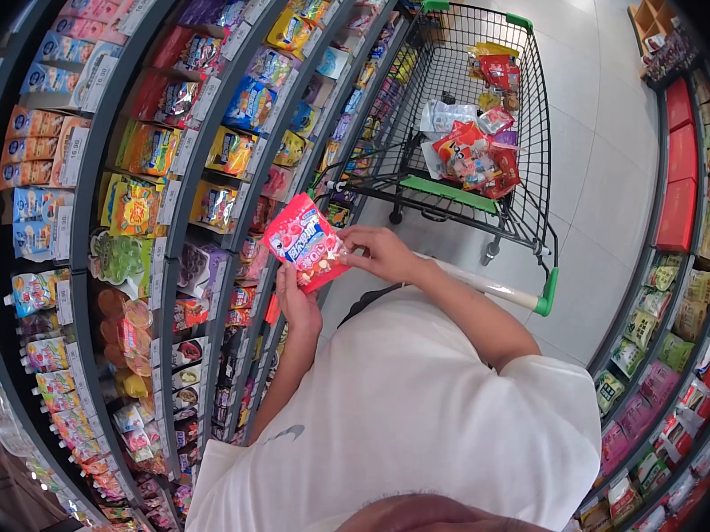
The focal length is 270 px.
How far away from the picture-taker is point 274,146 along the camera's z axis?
662mm

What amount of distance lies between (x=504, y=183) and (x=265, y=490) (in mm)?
941

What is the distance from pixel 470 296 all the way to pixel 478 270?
956 millimetres

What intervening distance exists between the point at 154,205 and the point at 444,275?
58.8cm

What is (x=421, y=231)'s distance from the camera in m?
1.358

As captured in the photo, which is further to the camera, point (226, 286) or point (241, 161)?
point (226, 286)

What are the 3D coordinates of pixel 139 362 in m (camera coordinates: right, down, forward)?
(-0.612, 0.270, 0.561)

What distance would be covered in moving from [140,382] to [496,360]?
896 millimetres

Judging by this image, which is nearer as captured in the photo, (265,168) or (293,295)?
(293,295)

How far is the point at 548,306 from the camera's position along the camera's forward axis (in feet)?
1.266

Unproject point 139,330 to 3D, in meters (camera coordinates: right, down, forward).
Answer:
(-0.571, 0.167, 0.544)

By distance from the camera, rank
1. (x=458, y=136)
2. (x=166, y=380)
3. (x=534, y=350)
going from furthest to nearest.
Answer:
(x=458, y=136), (x=166, y=380), (x=534, y=350)

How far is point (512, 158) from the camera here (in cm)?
67.5

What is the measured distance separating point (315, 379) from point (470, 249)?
1172mm

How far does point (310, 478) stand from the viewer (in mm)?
171

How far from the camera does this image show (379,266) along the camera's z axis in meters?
0.424

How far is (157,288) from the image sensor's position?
523 mm

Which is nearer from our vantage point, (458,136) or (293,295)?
(293,295)

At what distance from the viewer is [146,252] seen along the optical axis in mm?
468

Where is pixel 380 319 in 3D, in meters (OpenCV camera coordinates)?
(0.038, 0.081, 0.406)

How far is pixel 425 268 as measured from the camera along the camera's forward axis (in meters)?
0.422

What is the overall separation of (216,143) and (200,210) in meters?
0.194

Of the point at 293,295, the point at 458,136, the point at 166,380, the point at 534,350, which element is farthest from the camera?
the point at 458,136
